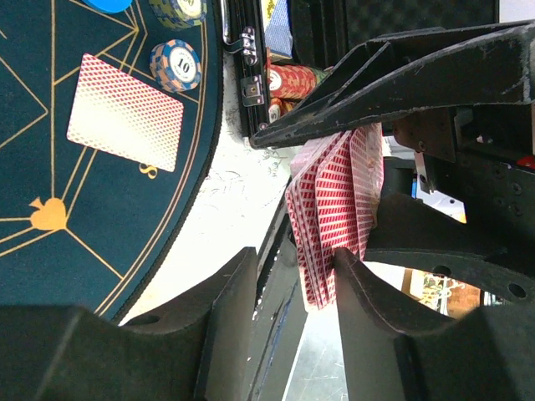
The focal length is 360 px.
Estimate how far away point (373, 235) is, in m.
0.19
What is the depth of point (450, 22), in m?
0.48
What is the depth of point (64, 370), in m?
0.03
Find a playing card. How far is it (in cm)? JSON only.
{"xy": [126, 117], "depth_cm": 27.1}
